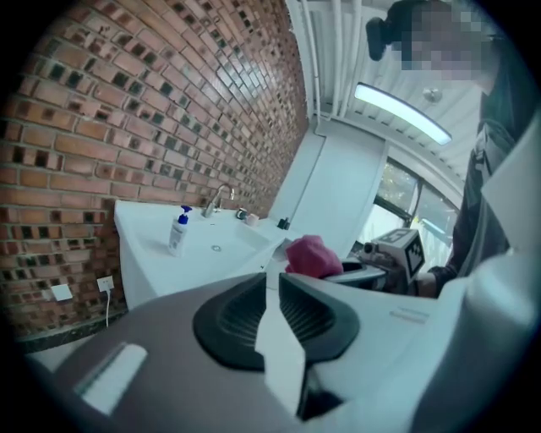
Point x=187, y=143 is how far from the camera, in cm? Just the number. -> 50.0
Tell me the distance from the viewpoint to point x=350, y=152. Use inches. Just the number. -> 68.0
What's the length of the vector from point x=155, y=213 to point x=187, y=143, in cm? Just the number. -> 36.4
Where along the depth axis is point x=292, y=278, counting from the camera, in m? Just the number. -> 0.098
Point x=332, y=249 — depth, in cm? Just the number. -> 177.8
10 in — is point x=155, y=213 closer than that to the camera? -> Nope
